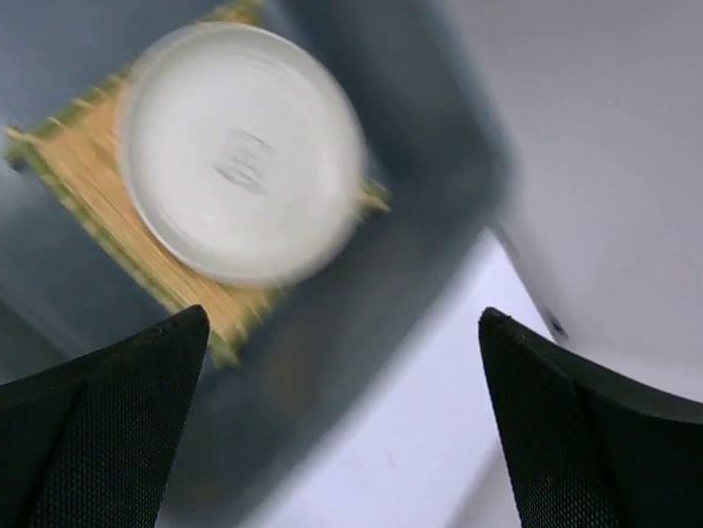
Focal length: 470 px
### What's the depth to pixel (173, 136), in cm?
about 34.9 cm

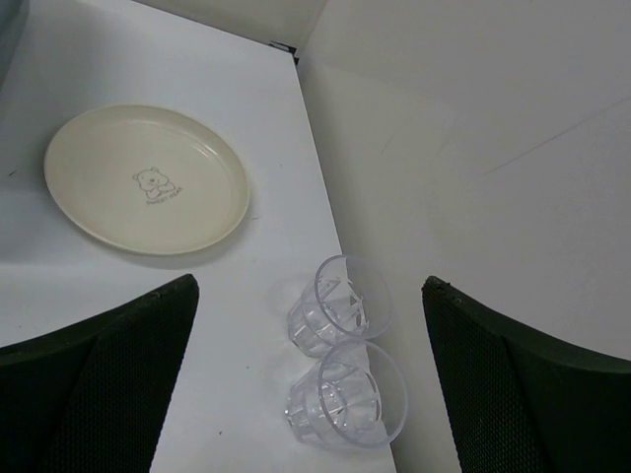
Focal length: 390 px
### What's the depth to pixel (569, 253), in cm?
about 27.6 cm

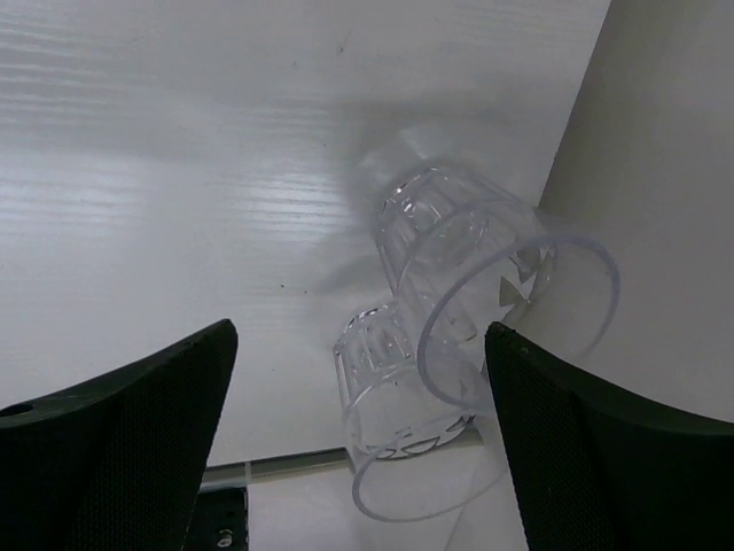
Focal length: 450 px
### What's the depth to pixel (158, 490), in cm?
about 9.7 cm

